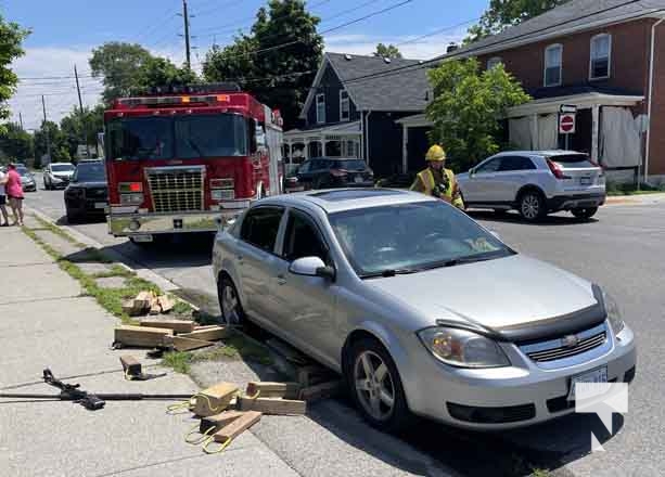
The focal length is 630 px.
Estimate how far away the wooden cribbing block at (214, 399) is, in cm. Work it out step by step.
Edge pixels: (191, 409), (238, 388)
Actual span: about 35.2 cm
Apparent span = sqrt((238 - 191)^2 + (409 - 388)^2) = 51 px
Depth = focal length * actual span / apparent span = 630 * 35.2 / 51 = 434.8 cm
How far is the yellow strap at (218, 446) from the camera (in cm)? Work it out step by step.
Edge pixels: (203, 444), (229, 445)
Actual span: about 16.0 cm
Apparent span = sqrt((229 - 203)^2 + (445 - 444)^2) = 26 px
Depth = focal length * actual span / apparent span = 630 * 16.0 / 26 = 387.7 cm
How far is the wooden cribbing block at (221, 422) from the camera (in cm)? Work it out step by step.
Edge pixels: (199, 426), (243, 412)
Actual span: about 30.3 cm
Apparent span = sqrt((243 - 199)^2 + (426 - 412)^2) = 46 px
Depth = focal length * actual span / apparent span = 630 * 30.3 / 46 = 415.0 cm
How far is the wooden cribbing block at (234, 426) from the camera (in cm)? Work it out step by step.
Edge pixels: (215, 442), (259, 411)
Actual span: about 34.1 cm
Apparent span = sqrt((259 - 215)^2 + (442 - 411)^2) = 54 px
Depth = focal length * actual span / apparent span = 630 * 34.1 / 54 = 397.8 cm
